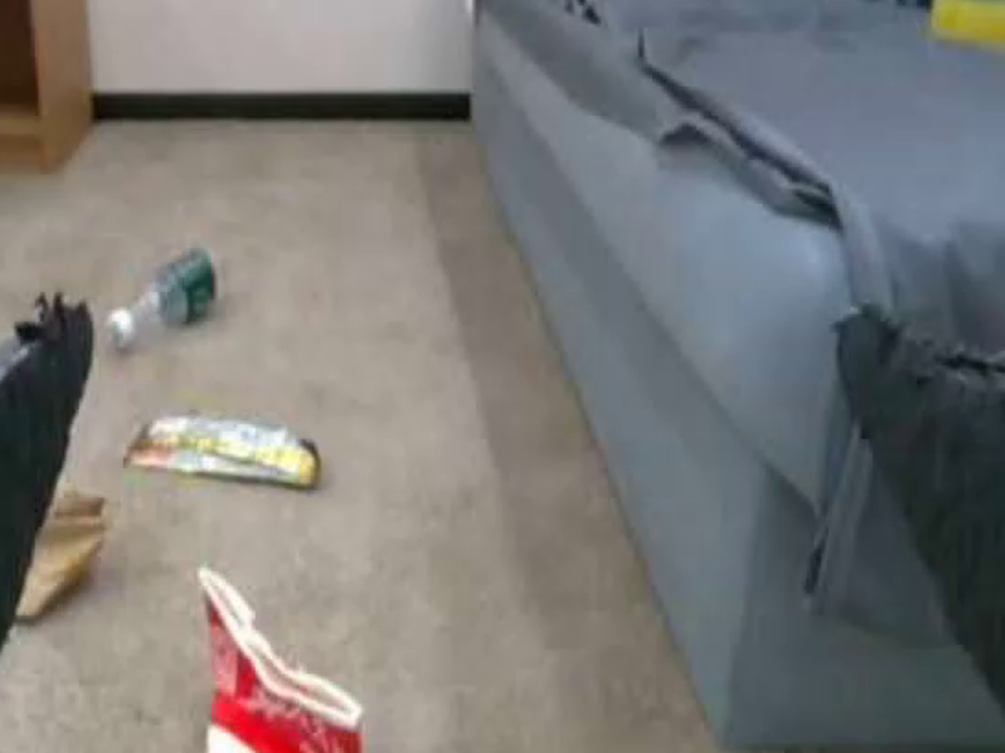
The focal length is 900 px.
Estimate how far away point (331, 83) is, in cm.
197.0
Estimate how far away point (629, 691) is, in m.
0.699
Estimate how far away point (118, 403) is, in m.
1.017
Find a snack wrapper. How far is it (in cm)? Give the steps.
Location: (225, 449)
Endpoints: (135, 437), (317, 461)
Span in pixels = sqrt((317 - 135)^2 + (461 - 437)^2) = 184 px
Actual span: about 19.8 cm
Depth = focal length * actual span / span in pixels = 900 * 19.8 / 184 = 96.8 cm
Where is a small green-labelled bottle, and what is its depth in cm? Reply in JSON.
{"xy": [182, 292], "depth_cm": 115.1}
